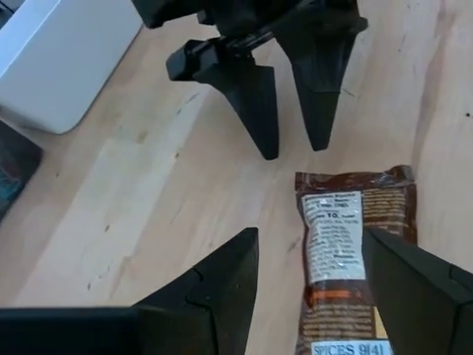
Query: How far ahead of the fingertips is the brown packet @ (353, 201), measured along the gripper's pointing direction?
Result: 3.5 in.
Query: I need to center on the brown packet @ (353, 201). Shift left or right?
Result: Right.
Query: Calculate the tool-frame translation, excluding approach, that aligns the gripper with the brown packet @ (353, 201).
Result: 1.4 in to the right, then 1.0 in down.
